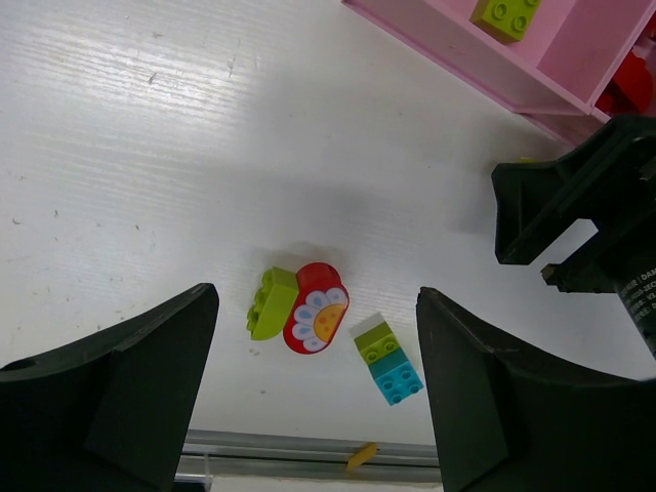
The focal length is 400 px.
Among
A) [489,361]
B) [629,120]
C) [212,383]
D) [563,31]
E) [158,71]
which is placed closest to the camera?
[489,361]

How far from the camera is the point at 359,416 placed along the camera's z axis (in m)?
0.37

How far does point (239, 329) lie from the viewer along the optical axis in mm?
319

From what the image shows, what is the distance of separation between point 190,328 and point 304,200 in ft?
0.60

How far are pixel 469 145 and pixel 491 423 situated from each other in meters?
0.26

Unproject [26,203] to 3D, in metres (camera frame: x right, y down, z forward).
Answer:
(-0.200, -0.031, 0.263)

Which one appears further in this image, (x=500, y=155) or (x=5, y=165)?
(x=500, y=155)

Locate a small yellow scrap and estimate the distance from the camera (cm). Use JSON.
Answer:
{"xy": [361, 455], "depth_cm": 38.9}

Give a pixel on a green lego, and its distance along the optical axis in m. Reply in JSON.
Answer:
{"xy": [271, 302], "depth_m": 0.282}

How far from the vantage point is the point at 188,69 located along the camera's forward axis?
0.831 feet

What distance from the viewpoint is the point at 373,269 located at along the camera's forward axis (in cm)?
32.1

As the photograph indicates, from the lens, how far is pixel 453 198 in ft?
1.02

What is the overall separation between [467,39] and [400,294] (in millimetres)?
192

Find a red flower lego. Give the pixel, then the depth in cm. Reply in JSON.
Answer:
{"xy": [317, 321], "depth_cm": 29.3}

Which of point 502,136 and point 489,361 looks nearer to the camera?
point 489,361

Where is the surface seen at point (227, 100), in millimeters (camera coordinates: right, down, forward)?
(-66, -98, 263)

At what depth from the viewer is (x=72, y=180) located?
10.38 inches

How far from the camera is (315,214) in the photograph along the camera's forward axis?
0.30 m

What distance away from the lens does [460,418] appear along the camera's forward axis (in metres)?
0.10

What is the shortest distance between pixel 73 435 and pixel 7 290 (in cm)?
27.8
